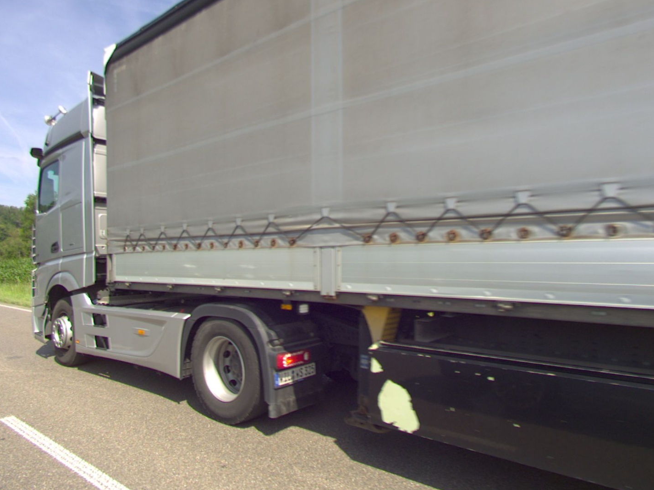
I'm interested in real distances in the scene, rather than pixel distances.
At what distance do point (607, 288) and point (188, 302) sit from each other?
4.46 metres

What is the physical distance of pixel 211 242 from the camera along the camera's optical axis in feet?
18.7

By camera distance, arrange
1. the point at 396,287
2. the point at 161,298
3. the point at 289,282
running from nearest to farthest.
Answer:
the point at 396,287
the point at 289,282
the point at 161,298

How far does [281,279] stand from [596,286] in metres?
2.04

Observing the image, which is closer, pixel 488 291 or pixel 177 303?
pixel 488 291

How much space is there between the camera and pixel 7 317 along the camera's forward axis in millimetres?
12628

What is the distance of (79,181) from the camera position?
609 cm

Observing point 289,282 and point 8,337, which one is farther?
point 8,337

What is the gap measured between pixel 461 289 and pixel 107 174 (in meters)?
4.58

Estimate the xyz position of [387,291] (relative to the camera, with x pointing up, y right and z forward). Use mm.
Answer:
(-308, 404, 3127)

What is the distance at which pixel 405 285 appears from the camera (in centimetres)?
284

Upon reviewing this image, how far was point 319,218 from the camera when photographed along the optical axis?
132 inches

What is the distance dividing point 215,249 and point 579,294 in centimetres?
435

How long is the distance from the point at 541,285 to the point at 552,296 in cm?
11

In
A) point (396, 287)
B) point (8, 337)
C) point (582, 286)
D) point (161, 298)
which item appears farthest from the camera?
point (8, 337)

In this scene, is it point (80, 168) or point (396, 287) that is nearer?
point (396, 287)

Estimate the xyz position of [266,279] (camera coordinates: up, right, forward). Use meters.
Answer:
(-0.27, -0.48, 3.59)

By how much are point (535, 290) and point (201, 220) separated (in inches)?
163

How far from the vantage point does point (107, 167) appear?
18.1 feet

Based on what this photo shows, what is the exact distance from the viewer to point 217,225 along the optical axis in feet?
19.5

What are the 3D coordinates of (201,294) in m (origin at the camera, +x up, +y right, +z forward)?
(-0.58, -1.51, 5.43)

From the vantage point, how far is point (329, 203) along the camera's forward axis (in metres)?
3.29

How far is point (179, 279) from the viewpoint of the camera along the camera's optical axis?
14.5 ft
